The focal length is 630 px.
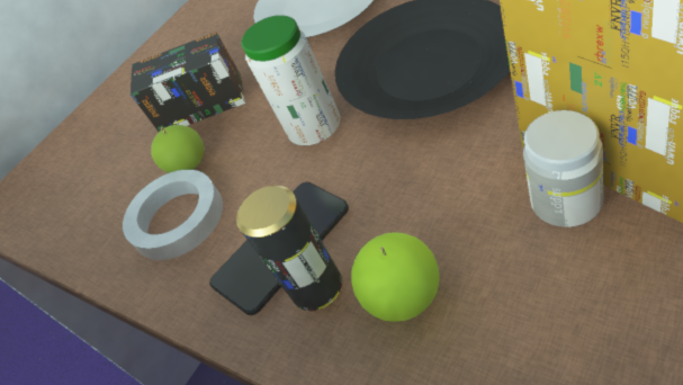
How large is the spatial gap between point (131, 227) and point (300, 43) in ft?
0.929

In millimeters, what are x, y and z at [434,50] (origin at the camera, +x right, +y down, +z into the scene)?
(120, -183, 796)

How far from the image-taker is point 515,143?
0.662 meters

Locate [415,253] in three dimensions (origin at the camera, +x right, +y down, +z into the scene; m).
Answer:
(0.064, 0.052, 0.537)

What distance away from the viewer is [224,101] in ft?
2.773

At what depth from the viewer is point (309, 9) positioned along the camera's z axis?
947mm

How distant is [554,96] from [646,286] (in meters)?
0.183

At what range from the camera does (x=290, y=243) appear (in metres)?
0.531

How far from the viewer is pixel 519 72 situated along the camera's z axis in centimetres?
57.0

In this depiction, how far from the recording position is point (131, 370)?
1.226m

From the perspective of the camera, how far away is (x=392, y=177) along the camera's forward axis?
0.688 meters

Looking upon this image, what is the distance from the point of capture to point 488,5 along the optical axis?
0.792 meters

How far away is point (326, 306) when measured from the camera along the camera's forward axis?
60.6 centimetres

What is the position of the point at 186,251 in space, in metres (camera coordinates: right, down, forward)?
(-0.170, 0.064, 0.713)
